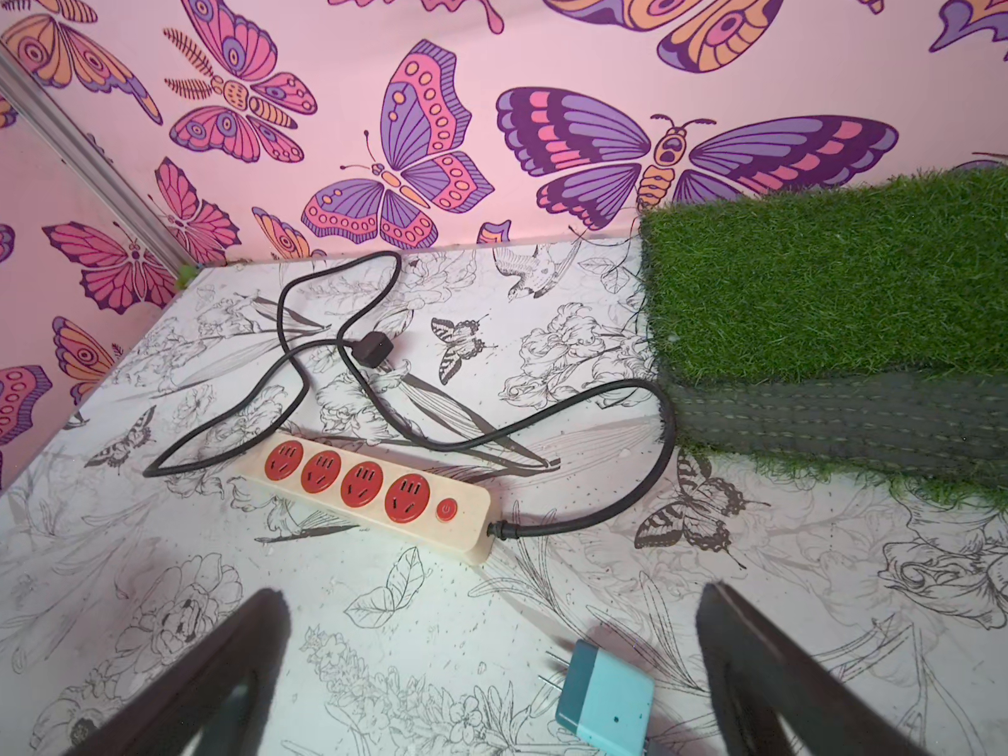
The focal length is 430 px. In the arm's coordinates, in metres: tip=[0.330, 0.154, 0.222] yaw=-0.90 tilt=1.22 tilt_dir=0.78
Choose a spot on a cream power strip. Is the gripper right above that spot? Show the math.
Cream power strip: at (435, 510)
Spot straight below the gripper: (587, 718)
Gap right in the image ~ -0.094 m
Gap up in the image ~ 0.116 m
Image right, in the arm's axes = (cos(yaw), sin(yaw)) = (cos(-0.90), sin(-0.90)) = (0.622, -0.783)
Image up, in the arm's axes = (-sin(yaw), cos(yaw)) = (0.783, 0.622)
Move = gap right * image right + gap up * image up = -0.094 * (0.622, -0.783) + 0.116 * (0.783, 0.622) = (0.032, 0.146) m
Target = tip + move = (0.330, 0.154) + (0.032, 0.146) = (0.362, 0.300) m
Distance to move = sqrt(0.032**2 + 0.146**2) = 0.149 m
Lined up (within 0.02 m)? 0.149 >= 0.02, so no
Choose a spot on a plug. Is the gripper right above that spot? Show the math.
Plug: at (603, 710)
Spot straight below the gripper: (587, 718)
Gap right in the image ~ 0.009 m
Gap up in the image ~ 0.003 m
Image right, in the arm's axes = (cos(yaw), sin(yaw)) = (cos(-0.90), sin(-0.90)) = (0.622, -0.783)
Image up, in the arm's axes = (-sin(yaw), cos(yaw)) = (0.783, 0.622)
Move = gap right * image right + gap up * image up = 0.009 * (0.622, -0.783) + 0.003 * (0.783, 0.622) = (0.008, -0.005) m
Target = tip + move = (0.330, 0.154) + (0.008, -0.005) = (0.338, 0.149) m
Distance to move = sqrt(0.008**2 + (-0.005)**2) = 0.009 m
Lined up (within 0.02 m)? 0.009 < 0.02, so yes
